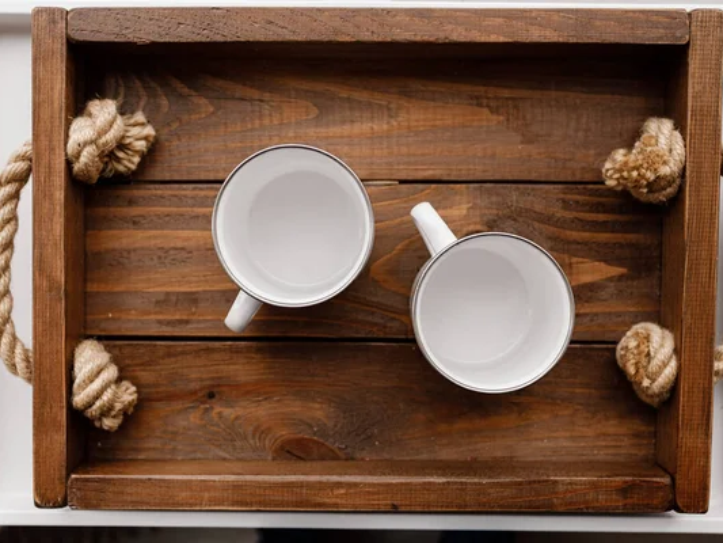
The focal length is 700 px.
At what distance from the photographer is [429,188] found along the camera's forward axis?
605mm

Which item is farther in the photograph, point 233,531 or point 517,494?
point 233,531

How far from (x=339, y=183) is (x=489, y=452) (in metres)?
0.27

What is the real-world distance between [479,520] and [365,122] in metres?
0.36

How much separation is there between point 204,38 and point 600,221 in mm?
368

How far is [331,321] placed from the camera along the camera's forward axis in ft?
2.00

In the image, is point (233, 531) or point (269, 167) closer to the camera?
point (269, 167)

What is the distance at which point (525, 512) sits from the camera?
2.01ft

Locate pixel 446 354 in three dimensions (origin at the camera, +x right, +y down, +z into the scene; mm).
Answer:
(71, 69, 579)

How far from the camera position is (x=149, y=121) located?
0.61m

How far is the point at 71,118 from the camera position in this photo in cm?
58

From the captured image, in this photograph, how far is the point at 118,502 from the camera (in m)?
0.57

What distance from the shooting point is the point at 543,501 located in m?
0.56

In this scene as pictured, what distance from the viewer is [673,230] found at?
579mm

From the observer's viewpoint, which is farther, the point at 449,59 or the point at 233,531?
the point at 233,531

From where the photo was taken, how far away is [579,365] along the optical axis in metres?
0.61

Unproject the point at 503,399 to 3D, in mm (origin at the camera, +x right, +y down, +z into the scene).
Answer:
(126, 113, 613)

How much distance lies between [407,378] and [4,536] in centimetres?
50

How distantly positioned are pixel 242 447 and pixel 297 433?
50mm

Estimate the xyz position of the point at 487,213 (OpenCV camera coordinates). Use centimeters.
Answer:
(11, -5, 60)

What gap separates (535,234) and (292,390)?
253 mm
